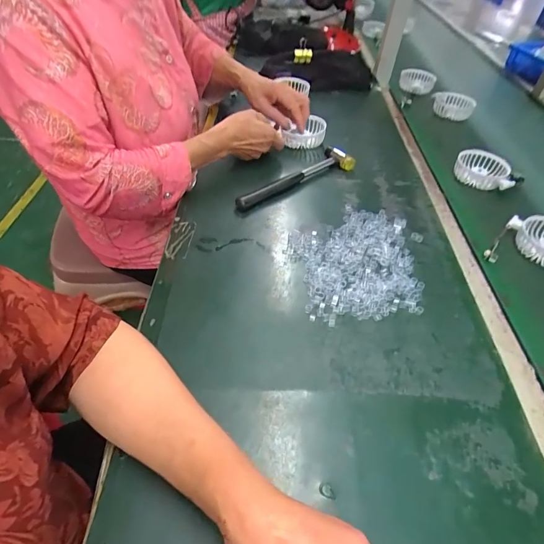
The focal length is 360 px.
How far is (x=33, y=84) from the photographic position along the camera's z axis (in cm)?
40.5

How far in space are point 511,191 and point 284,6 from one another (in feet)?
2.953

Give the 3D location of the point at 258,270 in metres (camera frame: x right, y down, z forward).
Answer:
(-0.018, -0.002, 0.479)

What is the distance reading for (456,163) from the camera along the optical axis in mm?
644

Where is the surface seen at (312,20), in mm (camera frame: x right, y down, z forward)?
(120, -748, 1063)

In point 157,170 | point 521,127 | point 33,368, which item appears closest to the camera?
point 33,368

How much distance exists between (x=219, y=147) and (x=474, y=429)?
493mm

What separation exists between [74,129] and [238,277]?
0.269 meters

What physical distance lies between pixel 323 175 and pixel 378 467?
1.518 feet

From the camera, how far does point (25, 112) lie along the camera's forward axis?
16.54 inches

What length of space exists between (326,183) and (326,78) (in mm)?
365

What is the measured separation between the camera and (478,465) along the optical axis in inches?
12.91

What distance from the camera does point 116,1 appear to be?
0.461m

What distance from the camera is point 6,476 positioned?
0.719 feet

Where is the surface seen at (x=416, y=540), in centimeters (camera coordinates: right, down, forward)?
(11.8, 21.9, 29.2)

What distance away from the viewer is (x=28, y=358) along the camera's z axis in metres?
0.277

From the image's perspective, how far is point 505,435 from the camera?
13.64 inches

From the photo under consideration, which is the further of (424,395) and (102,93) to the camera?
(102,93)

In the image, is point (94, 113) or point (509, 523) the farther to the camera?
point (94, 113)

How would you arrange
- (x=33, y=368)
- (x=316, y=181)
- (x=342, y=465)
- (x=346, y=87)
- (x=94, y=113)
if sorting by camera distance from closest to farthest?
1. (x=33, y=368)
2. (x=342, y=465)
3. (x=94, y=113)
4. (x=316, y=181)
5. (x=346, y=87)

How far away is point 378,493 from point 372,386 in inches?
3.80

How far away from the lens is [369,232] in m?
0.528
